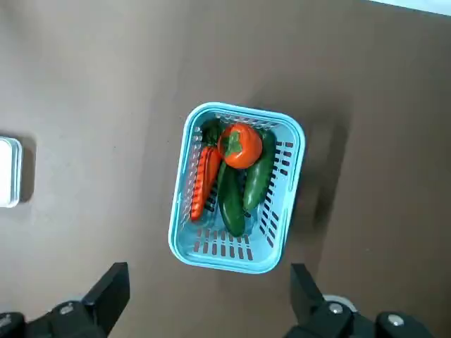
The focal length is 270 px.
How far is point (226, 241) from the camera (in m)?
0.55
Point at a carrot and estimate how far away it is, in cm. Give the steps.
Position in the image: (210, 156)
Opposite edges: (193, 221), (213, 146)
Apparent span = √((213 − 193)² + (221 − 146)²) = 78 px
Physical span ≈ 16.8 cm
Depth = focal length × physical span ÷ apparent span = 270 × 16.8 ÷ 78 = 58.2 cm
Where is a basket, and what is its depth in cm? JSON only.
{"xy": [202, 243], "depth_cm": 52.7}
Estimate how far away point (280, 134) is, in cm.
52.8
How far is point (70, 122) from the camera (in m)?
0.58
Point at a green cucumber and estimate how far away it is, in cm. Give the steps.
Position in the image: (229, 195)
Opposite edges: (225, 162), (234, 236)
Apparent span = √((234 − 225)² + (236 − 162)²) = 75 px
Physical span ≈ 15.5 cm
Depth = focal length × physical span ÷ apparent span = 270 × 15.5 ÷ 75 = 55.8 cm
